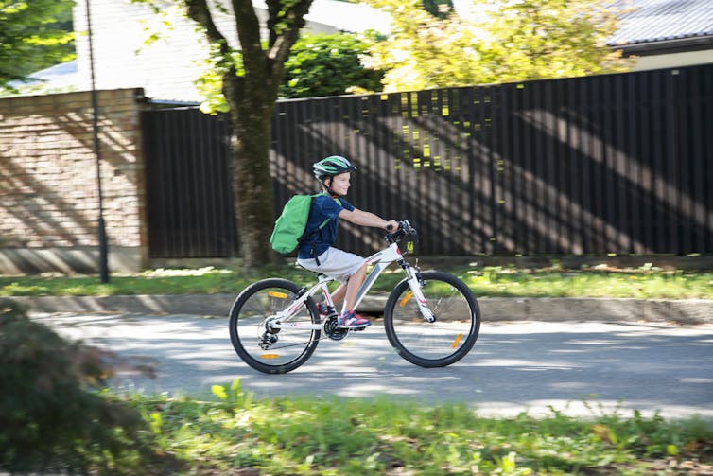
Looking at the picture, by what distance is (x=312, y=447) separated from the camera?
4871 millimetres

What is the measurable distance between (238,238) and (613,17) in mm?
6905

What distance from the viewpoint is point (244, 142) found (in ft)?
39.1

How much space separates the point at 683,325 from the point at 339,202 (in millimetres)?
3895

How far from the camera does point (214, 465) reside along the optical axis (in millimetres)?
4703

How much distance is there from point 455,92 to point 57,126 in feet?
21.5

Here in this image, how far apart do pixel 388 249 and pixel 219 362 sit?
6.03ft

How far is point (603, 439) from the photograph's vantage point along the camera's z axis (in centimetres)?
474

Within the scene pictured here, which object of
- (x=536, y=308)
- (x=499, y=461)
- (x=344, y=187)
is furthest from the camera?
(x=536, y=308)

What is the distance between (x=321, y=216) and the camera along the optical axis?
723cm

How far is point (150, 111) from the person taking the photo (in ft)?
47.3

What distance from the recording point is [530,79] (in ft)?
46.1

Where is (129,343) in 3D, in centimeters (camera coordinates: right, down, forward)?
(-228, 106, 913)

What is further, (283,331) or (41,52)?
(41,52)

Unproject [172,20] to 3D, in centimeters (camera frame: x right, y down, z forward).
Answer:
(-482, -570, 2389)

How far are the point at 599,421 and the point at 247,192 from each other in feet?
24.9

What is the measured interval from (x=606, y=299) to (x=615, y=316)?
19cm

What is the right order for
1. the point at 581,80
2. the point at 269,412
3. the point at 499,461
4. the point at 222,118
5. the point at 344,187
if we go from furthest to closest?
the point at 222,118, the point at 581,80, the point at 344,187, the point at 269,412, the point at 499,461

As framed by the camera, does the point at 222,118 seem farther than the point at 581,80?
Yes

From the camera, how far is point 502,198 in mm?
12312

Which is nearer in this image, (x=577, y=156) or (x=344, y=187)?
(x=344, y=187)

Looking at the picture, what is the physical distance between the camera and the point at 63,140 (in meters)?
14.7

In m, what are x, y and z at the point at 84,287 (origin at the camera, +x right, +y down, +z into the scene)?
(-3.72, 0.67, 12.45)
